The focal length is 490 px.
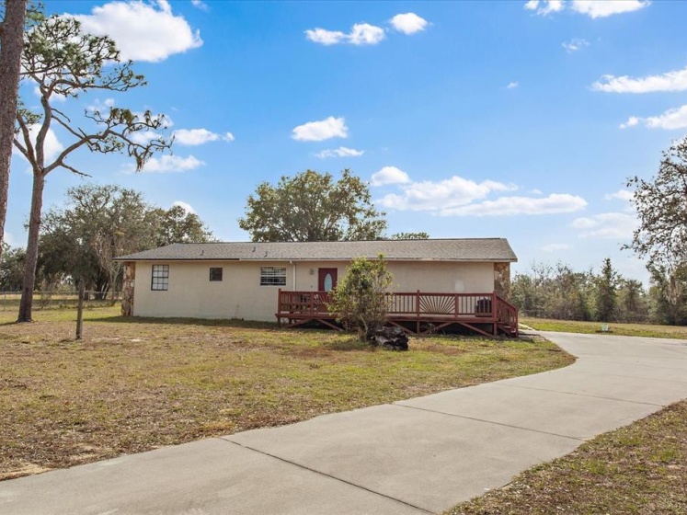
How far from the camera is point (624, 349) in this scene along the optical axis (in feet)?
40.7

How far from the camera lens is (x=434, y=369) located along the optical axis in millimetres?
8700

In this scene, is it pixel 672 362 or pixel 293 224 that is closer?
pixel 672 362

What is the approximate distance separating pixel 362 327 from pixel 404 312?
3.48 metres

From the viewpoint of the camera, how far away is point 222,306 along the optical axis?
65.4ft

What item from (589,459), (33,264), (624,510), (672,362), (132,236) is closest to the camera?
(624,510)

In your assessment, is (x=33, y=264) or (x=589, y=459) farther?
(x=33, y=264)

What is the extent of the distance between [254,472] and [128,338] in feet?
33.6

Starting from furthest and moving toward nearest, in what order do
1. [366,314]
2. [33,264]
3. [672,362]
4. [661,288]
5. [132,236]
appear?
[132,236] > [661,288] > [33,264] > [366,314] > [672,362]

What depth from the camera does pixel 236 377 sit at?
7410mm

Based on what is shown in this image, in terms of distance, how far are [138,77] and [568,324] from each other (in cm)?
2158

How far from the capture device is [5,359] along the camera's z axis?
878cm

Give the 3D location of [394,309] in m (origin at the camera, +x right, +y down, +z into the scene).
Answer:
(1.70, 1.76, 16.72)

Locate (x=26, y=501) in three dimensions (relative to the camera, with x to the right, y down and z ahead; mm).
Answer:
(-1963, 1510, 2973)

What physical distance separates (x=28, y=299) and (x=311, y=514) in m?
18.0

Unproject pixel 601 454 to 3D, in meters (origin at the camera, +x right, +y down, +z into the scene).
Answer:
(2.12, 1.62, 4.11)

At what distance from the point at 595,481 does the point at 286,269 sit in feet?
53.9

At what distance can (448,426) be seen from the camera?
4.91 meters

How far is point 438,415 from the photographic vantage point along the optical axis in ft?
17.5

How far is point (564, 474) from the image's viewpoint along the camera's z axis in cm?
363

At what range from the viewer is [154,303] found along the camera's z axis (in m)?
20.5

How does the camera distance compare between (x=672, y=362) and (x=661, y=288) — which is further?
(x=661, y=288)

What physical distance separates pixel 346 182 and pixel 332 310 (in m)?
28.9
